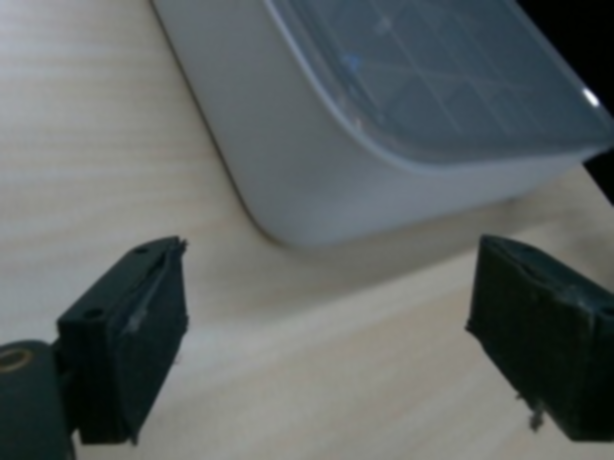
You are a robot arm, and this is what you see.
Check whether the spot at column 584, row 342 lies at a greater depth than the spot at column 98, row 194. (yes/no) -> no
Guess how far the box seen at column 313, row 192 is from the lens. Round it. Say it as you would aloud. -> seventeen centimetres
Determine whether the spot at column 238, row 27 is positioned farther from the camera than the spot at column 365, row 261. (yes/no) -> no
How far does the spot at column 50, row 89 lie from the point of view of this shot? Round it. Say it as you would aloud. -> eighteen centimetres
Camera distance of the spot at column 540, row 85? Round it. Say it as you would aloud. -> thirty-three centimetres
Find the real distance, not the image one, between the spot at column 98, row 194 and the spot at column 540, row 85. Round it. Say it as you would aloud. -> thirty-three centimetres
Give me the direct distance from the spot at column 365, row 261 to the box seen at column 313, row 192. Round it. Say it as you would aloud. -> seven centimetres
